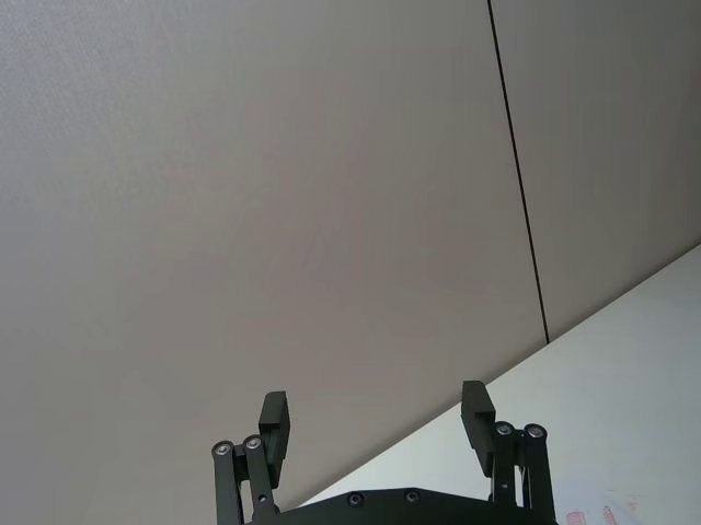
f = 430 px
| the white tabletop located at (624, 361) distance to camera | 43.8 cm |
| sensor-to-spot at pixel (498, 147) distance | 43.7 cm |
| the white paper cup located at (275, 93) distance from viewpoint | no white paper cup visible |
